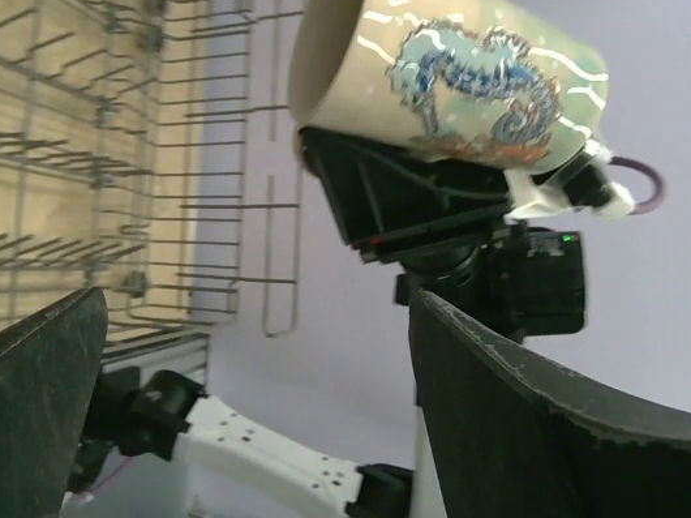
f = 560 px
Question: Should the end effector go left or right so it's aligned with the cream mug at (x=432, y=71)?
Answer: right

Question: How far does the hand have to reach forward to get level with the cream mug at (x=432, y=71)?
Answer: 12.7 cm

